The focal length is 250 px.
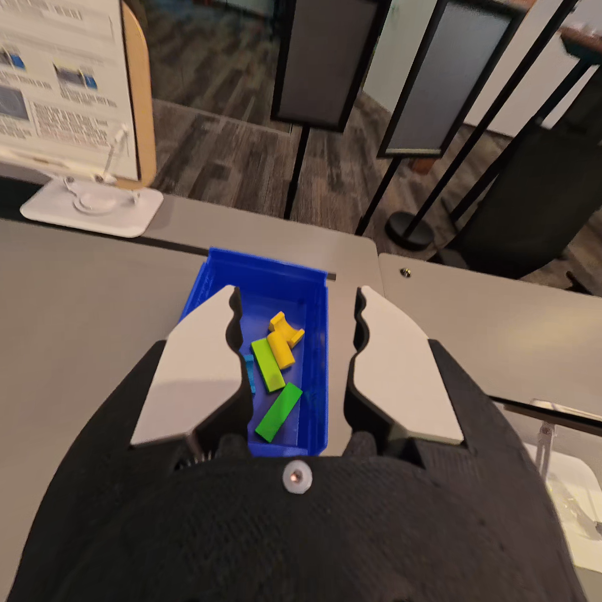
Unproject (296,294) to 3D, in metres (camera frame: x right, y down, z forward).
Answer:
(-0.009, -0.014, 0.509)

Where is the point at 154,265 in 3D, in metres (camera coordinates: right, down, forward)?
(-0.294, -0.071, 0.507)

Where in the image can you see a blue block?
(249, 371)

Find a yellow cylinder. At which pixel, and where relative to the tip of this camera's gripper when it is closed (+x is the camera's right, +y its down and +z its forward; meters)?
(282, 350), offset (-0.031, 0.091, 0.284)

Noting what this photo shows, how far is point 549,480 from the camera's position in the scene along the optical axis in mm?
473

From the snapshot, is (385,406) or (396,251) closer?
(385,406)

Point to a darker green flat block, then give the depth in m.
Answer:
(278, 412), 0.391 m

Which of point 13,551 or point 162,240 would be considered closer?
point 13,551

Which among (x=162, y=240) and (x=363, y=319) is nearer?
(x=363, y=319)

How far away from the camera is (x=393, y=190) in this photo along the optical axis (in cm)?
235.9

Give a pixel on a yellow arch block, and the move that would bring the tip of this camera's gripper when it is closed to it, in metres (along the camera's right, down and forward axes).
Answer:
[286, 325], offset (-0.026, 0.054, 0.333)

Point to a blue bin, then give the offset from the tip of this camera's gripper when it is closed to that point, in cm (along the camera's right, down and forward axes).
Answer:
(320, 358), offset (3.2, 9.3, 23.6)

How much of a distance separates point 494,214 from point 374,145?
2.409m

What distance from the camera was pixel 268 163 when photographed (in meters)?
2.157

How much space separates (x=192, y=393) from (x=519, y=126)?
5841 millimetres

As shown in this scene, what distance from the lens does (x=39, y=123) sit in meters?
0.376

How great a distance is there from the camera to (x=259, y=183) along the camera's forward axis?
1.968 metres

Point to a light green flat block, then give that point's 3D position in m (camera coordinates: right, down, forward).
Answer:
(267, 365), at (-0.056, 0.108, 0.427)

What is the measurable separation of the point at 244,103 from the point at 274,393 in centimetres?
330.7

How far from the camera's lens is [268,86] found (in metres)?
3.183

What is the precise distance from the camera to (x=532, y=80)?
11.338 feet

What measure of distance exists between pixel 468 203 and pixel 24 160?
2569 mm

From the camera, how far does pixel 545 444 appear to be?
0.429m
